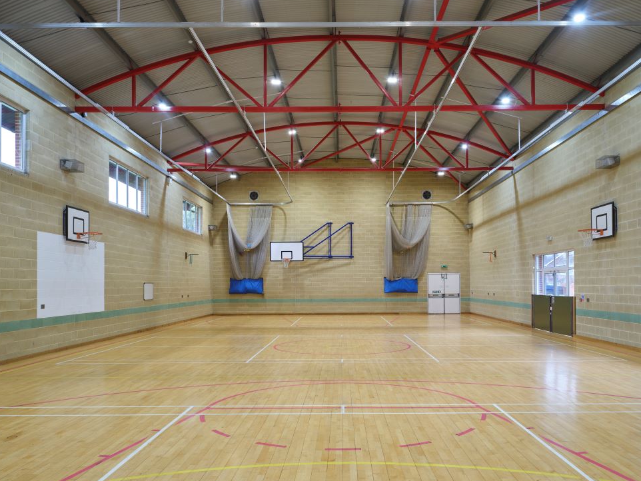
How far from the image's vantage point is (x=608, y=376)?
725 cm

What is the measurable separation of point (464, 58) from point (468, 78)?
3348 millimetres

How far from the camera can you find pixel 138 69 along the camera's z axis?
37.3 feet

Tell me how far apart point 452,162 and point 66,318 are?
15.7 meters

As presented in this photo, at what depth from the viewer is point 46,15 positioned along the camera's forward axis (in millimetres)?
9098

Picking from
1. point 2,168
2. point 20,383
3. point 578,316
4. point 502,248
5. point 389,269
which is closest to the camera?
point 20,383

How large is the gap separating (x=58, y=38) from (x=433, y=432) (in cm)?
1001

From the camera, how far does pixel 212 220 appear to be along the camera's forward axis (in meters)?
22.5

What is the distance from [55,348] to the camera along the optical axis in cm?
1042

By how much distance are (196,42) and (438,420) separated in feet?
28.3

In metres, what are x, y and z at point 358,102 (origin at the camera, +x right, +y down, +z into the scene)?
(1.25, -4.31, 15.21)

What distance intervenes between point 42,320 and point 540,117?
46.9ft

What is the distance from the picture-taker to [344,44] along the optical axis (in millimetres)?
11417

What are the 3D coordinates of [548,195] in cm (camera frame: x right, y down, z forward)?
(691, -132, 1404)

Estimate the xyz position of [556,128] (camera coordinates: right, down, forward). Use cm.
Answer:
(688, -321, 1362)

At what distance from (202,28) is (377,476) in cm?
1002

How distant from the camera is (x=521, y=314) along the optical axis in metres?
16.0

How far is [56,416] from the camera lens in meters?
5.49

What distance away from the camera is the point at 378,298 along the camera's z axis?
21.8 metres

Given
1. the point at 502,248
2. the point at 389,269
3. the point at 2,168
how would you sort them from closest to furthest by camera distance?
the point at 2,168 < the point at 502,248 < the point at 389,269

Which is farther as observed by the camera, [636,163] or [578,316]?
[578,316]

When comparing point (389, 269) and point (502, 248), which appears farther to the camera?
point (389, 269)

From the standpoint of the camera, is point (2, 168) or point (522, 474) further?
point (2, 168)
